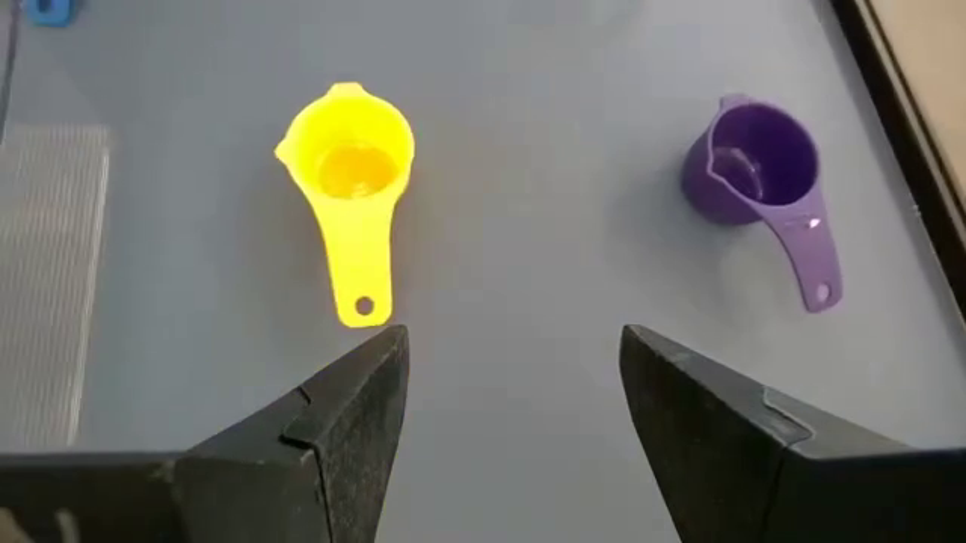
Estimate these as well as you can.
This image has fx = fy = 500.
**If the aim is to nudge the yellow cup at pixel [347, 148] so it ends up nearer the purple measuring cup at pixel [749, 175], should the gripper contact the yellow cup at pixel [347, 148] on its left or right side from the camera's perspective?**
left

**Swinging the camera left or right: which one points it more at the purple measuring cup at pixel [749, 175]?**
right

